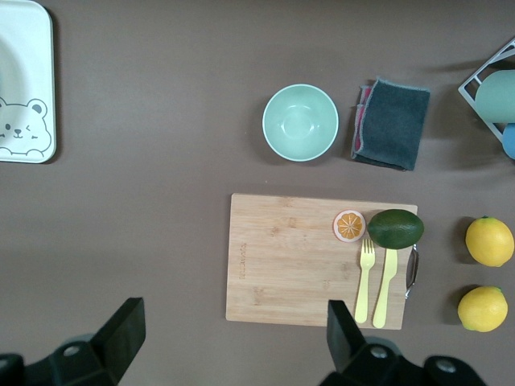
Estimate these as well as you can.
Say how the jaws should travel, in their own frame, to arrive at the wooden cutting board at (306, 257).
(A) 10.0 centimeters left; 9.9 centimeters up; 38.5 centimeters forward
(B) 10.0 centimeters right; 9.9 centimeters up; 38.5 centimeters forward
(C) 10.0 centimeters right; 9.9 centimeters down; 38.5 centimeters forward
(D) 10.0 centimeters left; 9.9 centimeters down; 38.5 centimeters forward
(C)
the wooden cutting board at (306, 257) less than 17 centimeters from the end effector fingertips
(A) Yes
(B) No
(B)
